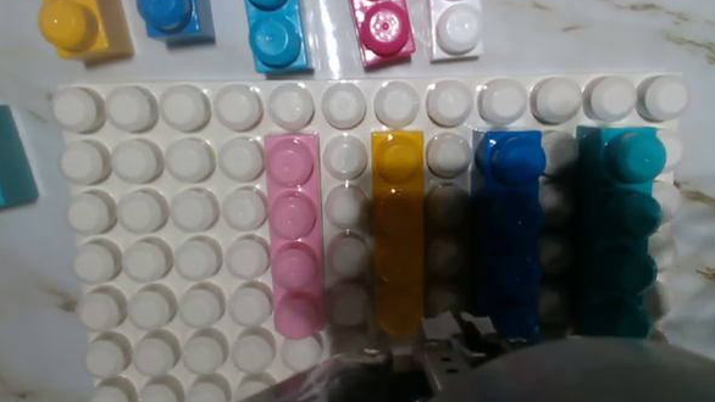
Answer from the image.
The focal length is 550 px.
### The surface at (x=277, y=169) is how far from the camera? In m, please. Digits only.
0.326

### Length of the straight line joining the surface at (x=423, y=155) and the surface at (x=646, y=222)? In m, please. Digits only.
0.129

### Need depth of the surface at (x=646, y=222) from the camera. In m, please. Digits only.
0.302

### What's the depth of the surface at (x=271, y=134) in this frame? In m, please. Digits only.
0.345

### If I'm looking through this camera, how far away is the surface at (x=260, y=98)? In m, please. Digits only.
0.341

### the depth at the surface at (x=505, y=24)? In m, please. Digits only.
0.356

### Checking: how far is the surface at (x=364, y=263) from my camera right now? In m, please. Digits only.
0.351

